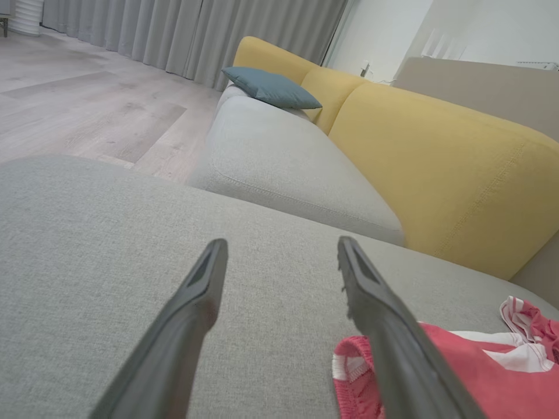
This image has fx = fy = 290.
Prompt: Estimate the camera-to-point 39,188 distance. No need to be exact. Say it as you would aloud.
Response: Thirty-one centimetres.

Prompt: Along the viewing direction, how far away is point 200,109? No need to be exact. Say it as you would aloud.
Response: Two hundred forty-one centimetres.

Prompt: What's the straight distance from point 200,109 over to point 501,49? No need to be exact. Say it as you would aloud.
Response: Two hundred three centimetres.

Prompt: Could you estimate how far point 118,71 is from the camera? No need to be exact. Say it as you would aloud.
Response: Two hundred fifty-one centimetres.

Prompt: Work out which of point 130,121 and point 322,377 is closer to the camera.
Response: Point 322,377.

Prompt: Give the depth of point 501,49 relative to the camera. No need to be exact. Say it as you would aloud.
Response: One hundred forty centimetres.

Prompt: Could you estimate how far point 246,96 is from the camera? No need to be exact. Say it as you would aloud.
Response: One hundred forty-nine centimetres.

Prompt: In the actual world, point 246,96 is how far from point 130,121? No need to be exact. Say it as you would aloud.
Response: Sixty-seven centimetres.

